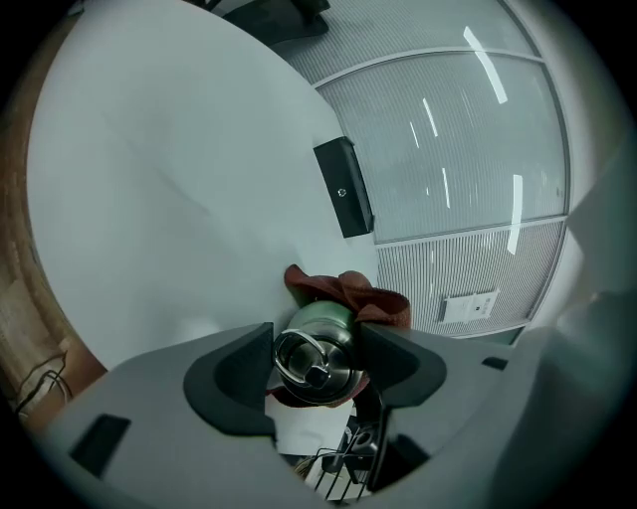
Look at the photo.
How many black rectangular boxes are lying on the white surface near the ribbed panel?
There is one black rectangular box.

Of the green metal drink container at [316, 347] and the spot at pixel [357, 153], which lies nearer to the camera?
green metal drink container at [316, 347]

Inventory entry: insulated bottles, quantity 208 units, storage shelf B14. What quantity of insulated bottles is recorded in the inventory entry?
208 units

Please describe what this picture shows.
A gripper holds a green and metallic bottle with a ring on its lid above a white table, with a reddish-brown cloth bunched behind it and a black box near a ribbed, translucent partition.

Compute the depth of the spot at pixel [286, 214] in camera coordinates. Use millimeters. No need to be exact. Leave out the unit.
207

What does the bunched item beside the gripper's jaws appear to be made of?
It appears to be made of fabric.

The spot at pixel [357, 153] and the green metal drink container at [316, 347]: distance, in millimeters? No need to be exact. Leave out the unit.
965

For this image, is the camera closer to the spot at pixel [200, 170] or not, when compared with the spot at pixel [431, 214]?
Yes.

